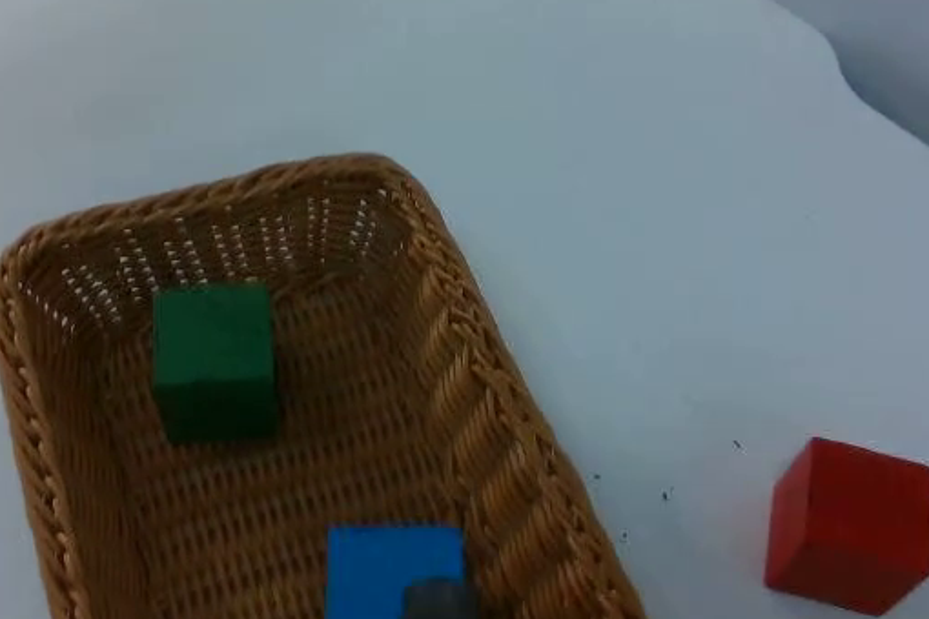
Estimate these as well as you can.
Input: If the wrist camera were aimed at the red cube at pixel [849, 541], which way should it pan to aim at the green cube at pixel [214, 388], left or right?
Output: left
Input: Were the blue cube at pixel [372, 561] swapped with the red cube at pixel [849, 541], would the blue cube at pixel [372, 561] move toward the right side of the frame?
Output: yes
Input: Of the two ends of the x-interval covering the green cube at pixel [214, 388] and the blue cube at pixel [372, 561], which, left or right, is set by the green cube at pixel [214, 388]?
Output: left
